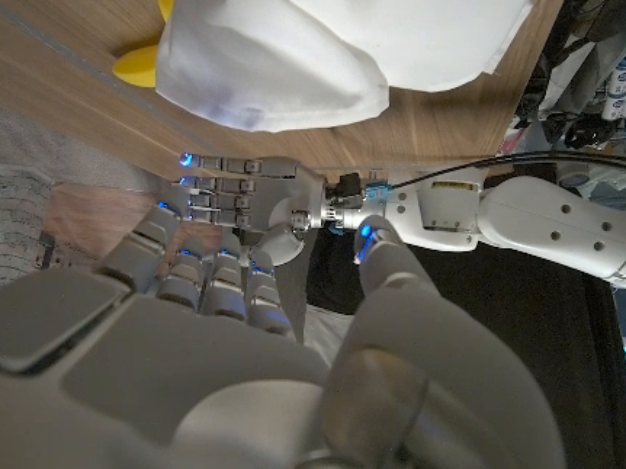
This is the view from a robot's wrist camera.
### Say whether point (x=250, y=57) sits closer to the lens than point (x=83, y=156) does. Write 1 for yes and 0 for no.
1

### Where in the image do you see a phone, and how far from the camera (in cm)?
The camera can't see the phone from here.

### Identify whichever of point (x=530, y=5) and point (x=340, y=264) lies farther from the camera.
point (x=340, y=264)

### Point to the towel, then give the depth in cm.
(x=326, y=35), 19.7 centimeters

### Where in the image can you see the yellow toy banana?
(x=140, y=60)

